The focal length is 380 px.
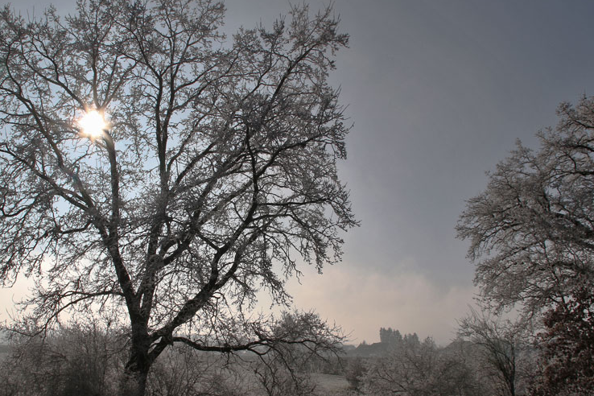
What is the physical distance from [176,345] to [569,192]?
13866mm

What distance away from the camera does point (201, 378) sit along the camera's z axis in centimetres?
1084

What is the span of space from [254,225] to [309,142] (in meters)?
2.29

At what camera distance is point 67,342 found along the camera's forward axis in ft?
29.4

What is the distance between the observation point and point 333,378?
48.8m

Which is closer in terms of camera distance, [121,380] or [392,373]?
[121,380]

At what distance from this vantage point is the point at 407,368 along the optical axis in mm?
27804

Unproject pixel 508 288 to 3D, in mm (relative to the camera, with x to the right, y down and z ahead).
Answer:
(7523, 3299, 14400)

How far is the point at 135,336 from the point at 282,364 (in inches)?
149

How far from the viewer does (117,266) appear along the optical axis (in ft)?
29.4

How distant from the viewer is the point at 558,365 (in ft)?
42.8

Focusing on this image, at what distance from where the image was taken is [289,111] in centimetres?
835

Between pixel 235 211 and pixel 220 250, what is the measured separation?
1.03 m

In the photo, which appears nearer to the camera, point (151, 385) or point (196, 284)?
point (196, 284)

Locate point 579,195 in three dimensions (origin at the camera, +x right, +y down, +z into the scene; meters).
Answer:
(9.30, -0.04, 13.68)

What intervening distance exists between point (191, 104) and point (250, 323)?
6758 millimetres

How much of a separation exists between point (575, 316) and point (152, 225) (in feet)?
43.2

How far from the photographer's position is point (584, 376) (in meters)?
12.4

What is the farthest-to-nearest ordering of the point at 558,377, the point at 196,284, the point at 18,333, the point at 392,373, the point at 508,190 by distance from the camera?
1. the point at 392,373
2. the point at 508,190
3. the point at 558,377
4. the point at 18,333
5. the point at 196,284

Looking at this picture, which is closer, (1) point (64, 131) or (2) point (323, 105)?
(2) point (323, 105)

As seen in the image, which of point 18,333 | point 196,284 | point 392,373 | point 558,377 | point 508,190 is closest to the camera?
point 196,284

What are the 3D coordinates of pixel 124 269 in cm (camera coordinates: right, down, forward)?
(-432, 177, 885)

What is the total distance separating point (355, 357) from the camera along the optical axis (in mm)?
38971
